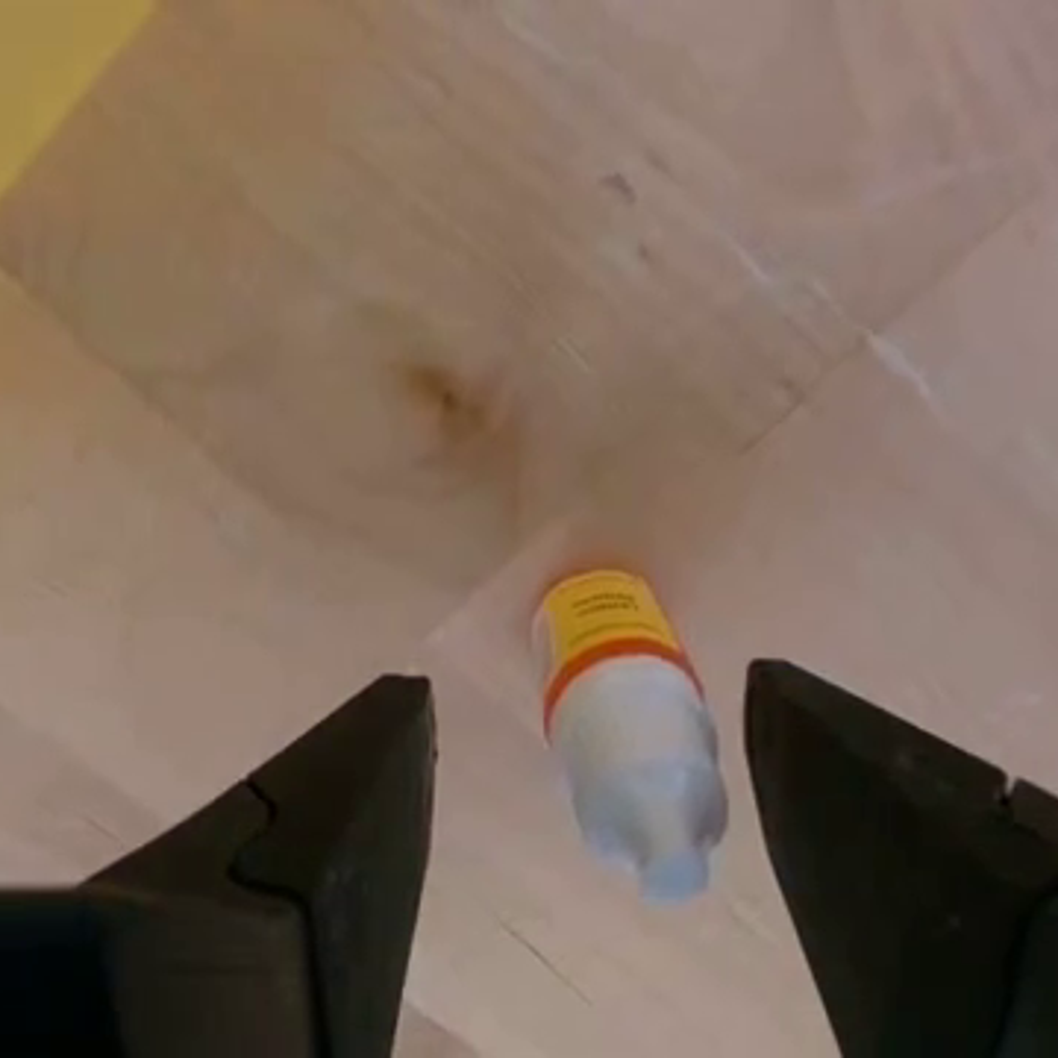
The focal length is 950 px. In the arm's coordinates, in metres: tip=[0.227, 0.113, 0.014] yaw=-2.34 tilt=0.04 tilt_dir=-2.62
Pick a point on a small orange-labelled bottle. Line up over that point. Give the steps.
Small orange-labelled bottle: at (621, 721)
Spot straight below the gripper: (594, 694)
Error right in the picture ≈ 0.001 m
Error up in the picture ≈ 0.003 m
Picture right, in the arm's axes = (cos(yaw), sin(yaw)) = (cos(-2.34), sin(-2.34)) = (-0.696, -0.718)
Picture up, in the arm's axes = (-sin(yaw), cos(yaw)) = (0.718, -0.696)
Move = error right * picture right + error up * picture up = 0.001 * (-0.696, -0.718) + 0.003 * (0.718, -0.696) = (0.001, -0.003) m
New position = tip + move = (0.227, 0.113) + (0.001, -0.003) = (0.228, 0.110) m
Length of the move = sqrt(0.001^2 + (-0.003)^2) = 0.003 m
Lined up before moving (within 0.02 m)? 0.003 < 0.02, so yes
